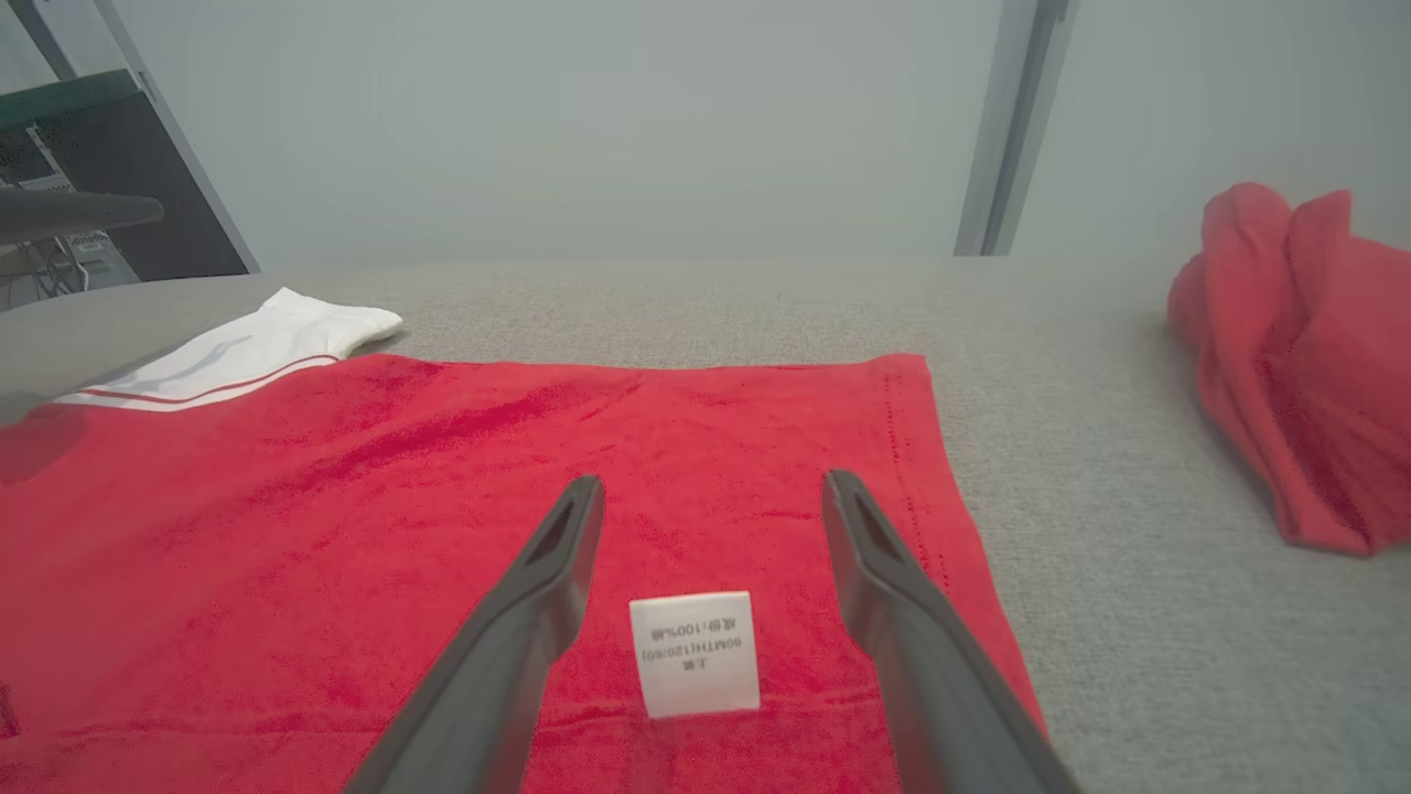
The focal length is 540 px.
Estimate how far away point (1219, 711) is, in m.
0.129
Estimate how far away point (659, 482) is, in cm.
18.9
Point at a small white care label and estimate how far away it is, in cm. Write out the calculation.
Pixel: (696, 654)
Opposite edges: (636, 660), (755, 648)
Size in the image = √((755 − 636)² + (660 − 648)²) = 120 px
Real size ≈ 2.6 cm
Distance = focal length × real size / size in the image = 540 × 2.6 / 120 = 11.7 cm
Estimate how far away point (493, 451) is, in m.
0.206
